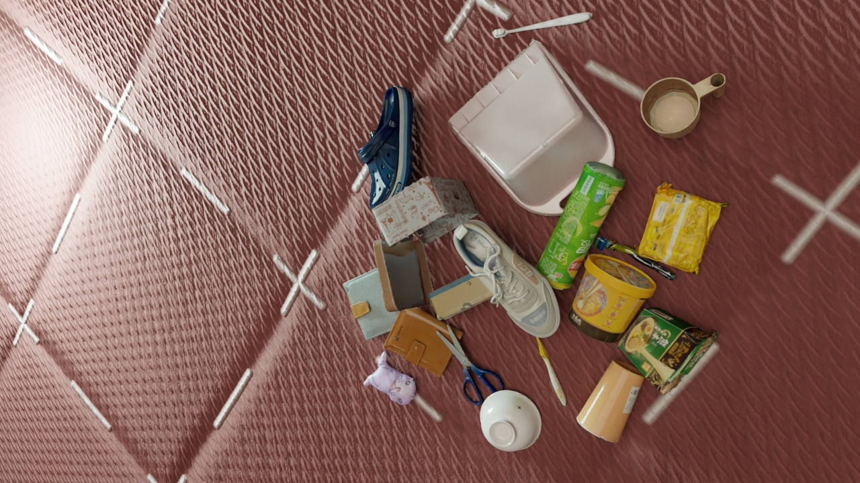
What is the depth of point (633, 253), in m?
1.033
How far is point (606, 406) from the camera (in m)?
1.011
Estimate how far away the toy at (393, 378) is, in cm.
125.3
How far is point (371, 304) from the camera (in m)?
1.248
